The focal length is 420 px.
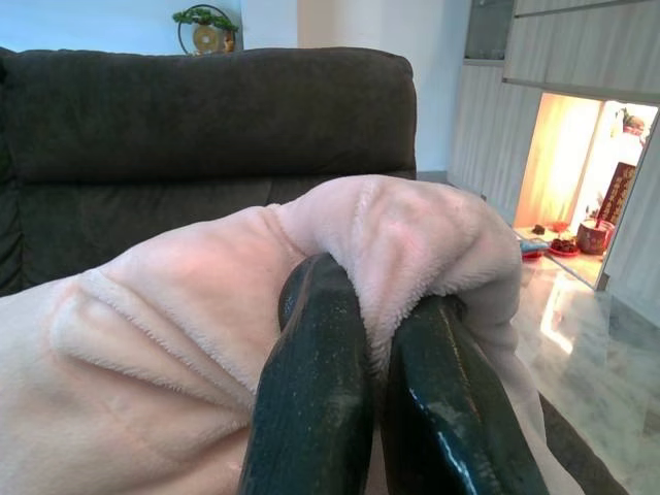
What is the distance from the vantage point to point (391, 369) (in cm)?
6.4

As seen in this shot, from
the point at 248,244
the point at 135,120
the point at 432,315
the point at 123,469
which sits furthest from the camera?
the point at 135,120

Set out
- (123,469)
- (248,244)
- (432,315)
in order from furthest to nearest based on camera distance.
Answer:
(248,244), (123,469), (432,315)

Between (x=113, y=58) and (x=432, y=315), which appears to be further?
(x=113, y=58)

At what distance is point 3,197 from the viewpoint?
703 millimetres

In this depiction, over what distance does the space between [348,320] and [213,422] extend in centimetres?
4.7

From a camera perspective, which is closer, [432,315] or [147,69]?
[432,315]

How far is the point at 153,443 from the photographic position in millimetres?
88

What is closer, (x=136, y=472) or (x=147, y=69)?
(x=136, y=472)

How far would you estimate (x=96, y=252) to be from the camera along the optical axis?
28.00 inches

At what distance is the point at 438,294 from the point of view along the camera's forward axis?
0.241ft

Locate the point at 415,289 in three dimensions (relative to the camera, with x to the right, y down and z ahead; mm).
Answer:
(14, 8, 69)

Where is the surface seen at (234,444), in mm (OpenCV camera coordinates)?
(-22, 44, 91)

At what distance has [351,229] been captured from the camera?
8.1cm

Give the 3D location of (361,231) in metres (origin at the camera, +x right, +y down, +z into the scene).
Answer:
(0.005, -0.002, 0.079)

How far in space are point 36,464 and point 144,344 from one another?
0.031 m

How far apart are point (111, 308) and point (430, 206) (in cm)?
7.6

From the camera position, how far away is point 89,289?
10.2cm

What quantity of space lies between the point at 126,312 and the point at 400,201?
0.066 metres

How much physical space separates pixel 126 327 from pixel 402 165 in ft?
2.472

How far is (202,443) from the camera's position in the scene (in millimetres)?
89

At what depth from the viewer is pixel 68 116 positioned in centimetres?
65.7
